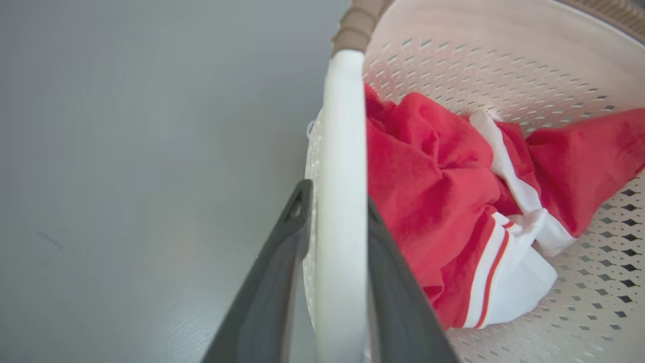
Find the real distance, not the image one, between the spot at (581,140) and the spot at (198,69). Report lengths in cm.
Best guess: 32.3 centimetres.

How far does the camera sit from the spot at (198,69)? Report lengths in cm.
Looks like 22.4 centimetres.

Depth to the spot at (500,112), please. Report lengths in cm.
It's 20.1 centimetres away.

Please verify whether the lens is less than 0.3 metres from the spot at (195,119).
yes

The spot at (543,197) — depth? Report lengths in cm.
Close to 19.4 centimetres.

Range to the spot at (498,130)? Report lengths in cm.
I'd estimate 19.5 centimetres.

